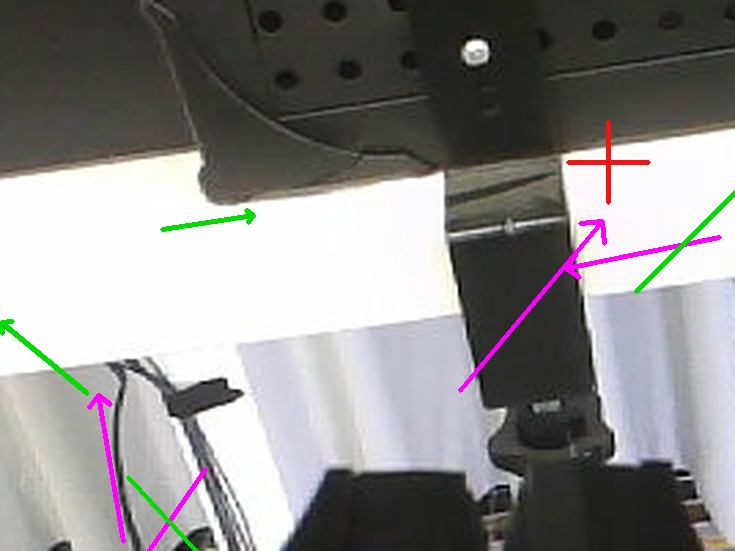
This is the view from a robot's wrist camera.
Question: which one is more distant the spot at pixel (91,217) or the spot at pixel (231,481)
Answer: the spot at pixel (231,481)

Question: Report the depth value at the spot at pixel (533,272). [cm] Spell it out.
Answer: thirty-three centimetres

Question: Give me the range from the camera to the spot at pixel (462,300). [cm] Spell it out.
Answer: thirty-four centimetres

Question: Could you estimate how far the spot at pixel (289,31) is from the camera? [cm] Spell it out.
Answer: thirty-four centimetres

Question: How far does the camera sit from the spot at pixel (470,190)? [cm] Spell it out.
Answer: thirty-four centimetres

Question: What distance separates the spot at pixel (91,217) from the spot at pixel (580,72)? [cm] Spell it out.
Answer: fourteen centimetres

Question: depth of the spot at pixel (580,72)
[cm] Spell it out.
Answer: thirty-four centimetres

